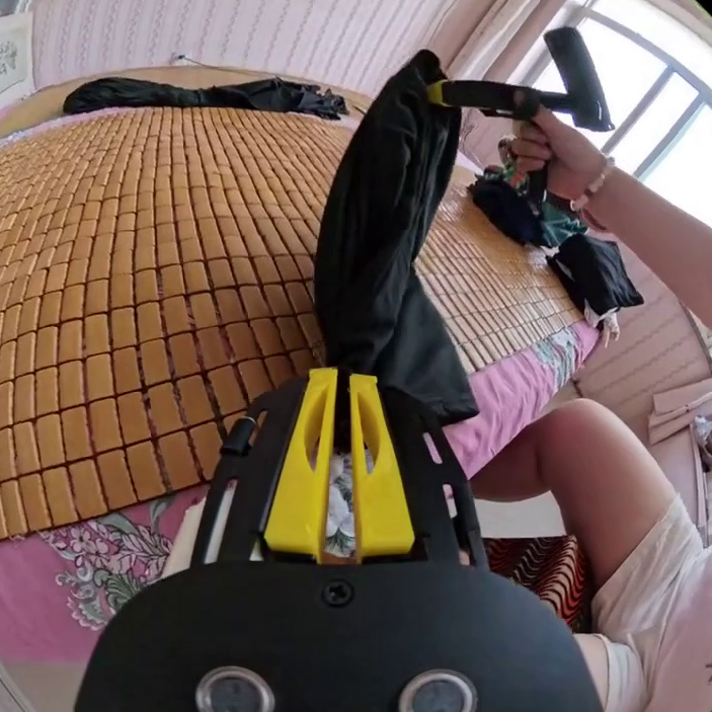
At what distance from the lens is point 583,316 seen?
0.83 metres

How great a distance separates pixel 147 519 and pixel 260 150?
699 millimetres

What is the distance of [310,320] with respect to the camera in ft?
1.06

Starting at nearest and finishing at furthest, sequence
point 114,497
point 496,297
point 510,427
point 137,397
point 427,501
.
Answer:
point 427,501
point 114,497
point 137,397
point 510,427
point 496,297

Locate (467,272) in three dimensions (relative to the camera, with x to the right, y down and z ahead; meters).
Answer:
(0.232, -0.174, 0.558)

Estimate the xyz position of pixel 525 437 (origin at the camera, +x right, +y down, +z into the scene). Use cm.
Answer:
(37.4, 17.4, 55.0)

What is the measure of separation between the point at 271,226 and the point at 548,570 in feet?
2.30

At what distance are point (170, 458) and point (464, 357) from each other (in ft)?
1.27

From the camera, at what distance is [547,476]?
1.602ft

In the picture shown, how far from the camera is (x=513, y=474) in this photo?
565 mm

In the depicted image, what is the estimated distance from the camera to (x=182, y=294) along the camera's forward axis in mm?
268

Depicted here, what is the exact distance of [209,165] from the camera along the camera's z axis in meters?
0.42

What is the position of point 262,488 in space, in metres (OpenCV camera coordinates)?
(-0.025, 0.035, 0.068)

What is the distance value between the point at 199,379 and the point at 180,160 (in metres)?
0.46

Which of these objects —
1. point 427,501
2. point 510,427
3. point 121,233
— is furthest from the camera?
point 510,427

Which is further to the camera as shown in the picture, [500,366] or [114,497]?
[500,366]

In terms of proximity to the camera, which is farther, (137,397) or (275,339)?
(275,339)

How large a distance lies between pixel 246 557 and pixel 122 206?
0.48 metres

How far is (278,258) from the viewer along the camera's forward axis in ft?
1.16

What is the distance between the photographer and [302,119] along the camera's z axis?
29.87 inches

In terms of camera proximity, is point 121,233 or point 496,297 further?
point 496,297

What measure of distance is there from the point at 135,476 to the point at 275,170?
0.57 meters

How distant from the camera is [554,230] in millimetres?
822
